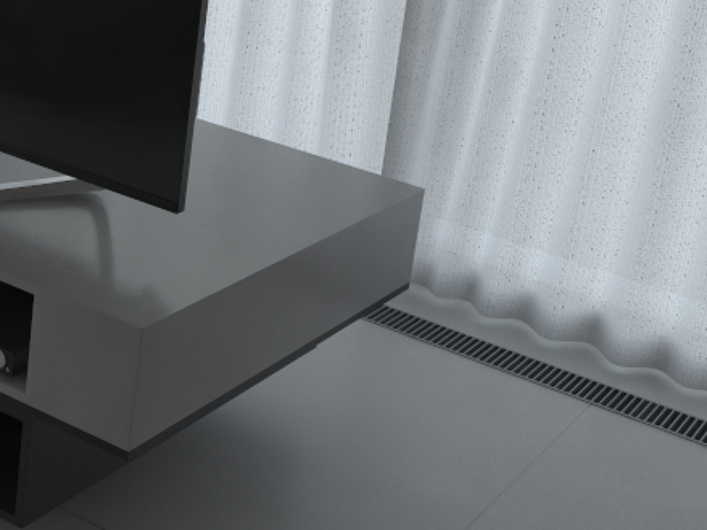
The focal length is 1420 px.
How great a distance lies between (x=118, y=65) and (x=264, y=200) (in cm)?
47

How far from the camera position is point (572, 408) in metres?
3.07

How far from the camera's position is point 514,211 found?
3297 mm

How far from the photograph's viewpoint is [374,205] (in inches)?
100

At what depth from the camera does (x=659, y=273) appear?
319cm

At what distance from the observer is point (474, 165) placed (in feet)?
10.9

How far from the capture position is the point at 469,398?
304 centimetres

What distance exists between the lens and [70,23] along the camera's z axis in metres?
2.12

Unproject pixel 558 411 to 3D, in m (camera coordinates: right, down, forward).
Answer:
(0.42, 0.30, 3.05)

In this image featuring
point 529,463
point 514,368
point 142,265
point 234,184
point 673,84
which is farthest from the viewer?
point 514,368

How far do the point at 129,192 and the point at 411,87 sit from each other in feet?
4.46

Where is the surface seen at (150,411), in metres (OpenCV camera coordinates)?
(-0.29, 0.20, 2.03)

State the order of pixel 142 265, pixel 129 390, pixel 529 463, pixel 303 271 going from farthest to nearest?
1. pixel 529 463
2. pixel 303 271
3. pixel 142 265
4. pixel 129 390

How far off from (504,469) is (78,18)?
1.23 metres

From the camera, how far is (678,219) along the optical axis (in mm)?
3153

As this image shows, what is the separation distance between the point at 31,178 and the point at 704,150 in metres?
1.48

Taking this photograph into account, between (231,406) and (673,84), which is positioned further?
(673,84)

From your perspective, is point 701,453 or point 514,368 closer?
point 701,453

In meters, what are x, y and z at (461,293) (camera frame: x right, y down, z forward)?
(0.26, 0.07, 3.48)

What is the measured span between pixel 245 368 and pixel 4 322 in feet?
1.24

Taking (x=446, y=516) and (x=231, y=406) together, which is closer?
(x=446, y=516)

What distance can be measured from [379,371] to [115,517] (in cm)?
83

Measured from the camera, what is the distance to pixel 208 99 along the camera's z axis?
371cm
